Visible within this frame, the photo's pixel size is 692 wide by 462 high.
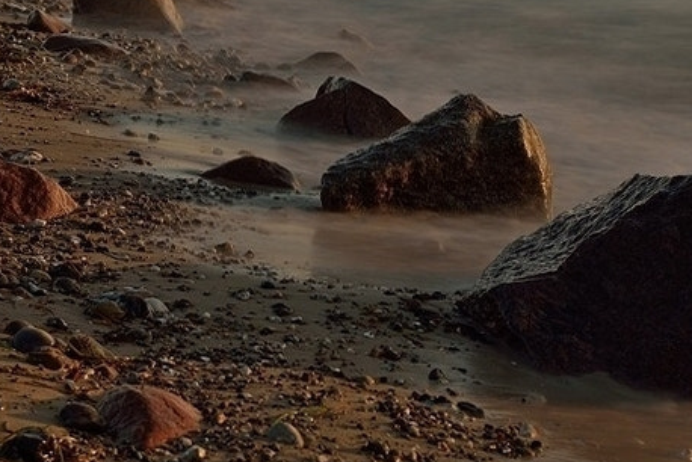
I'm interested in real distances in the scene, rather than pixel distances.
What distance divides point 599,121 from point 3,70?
432cm

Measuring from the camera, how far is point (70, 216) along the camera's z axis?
5780 millimetres

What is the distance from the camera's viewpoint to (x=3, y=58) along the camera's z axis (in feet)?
30.1

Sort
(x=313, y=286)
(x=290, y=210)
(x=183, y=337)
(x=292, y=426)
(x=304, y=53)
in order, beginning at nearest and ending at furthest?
1. (x=292, y=426)
2. (x=183, y=337)
3. (x=313, y=286)
4. (x=290, y=210)
5. (x=304, y=53)

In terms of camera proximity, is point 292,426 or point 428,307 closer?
point 292,426

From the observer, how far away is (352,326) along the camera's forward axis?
5.07m

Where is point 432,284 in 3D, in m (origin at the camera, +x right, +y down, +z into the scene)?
(0.36, 0.22, 5.80)

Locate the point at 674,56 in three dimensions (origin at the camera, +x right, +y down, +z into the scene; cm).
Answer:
(324, -172, 1385)

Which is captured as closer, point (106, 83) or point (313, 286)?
point (313, 286)

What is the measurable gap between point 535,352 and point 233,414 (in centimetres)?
145

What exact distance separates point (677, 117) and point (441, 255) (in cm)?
522

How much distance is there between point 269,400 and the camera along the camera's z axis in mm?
4171

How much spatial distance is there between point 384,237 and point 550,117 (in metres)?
4.34

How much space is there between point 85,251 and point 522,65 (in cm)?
837

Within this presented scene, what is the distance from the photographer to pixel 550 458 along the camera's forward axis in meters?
4.20

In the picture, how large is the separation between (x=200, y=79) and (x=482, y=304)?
18.1ft

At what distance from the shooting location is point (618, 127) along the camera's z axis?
10.1 m

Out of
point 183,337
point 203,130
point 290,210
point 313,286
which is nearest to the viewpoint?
point 183,337

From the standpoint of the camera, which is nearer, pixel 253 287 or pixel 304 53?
pixel 253 287

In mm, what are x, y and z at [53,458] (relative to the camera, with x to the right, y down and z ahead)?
(-711, 553, 3404)

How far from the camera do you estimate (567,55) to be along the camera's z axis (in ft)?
45.3

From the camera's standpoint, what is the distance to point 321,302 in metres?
5.29

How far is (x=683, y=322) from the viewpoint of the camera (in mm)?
5011
